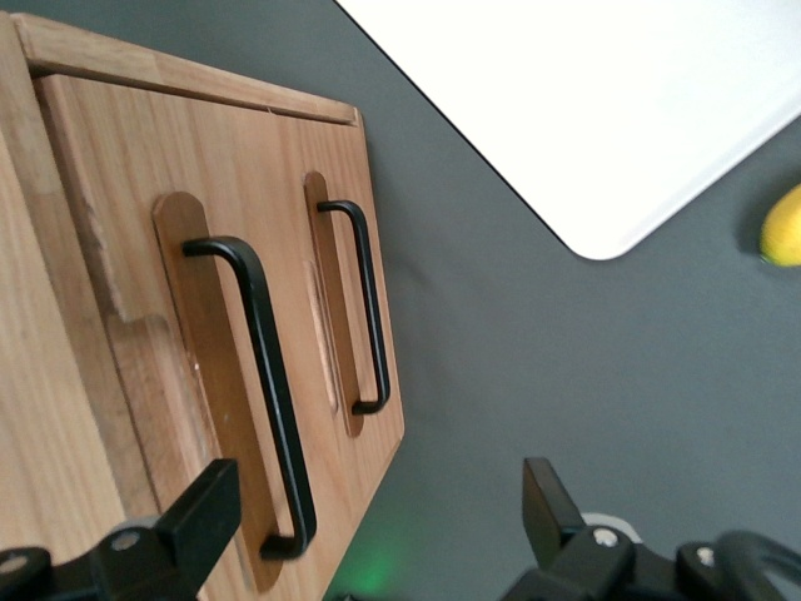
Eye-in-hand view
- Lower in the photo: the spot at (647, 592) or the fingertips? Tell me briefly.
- The spot at (647, 592) is lower in the photo.
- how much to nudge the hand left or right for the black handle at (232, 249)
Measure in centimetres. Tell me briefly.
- 6.4 centimetres left, approximately.
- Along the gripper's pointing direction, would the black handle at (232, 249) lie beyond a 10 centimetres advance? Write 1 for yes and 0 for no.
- 0
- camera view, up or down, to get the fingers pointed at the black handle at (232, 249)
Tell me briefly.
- Up, as the camera sees it.
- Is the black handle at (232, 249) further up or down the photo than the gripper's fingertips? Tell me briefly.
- In the photo, the black handle at (232, 249) appears further up.
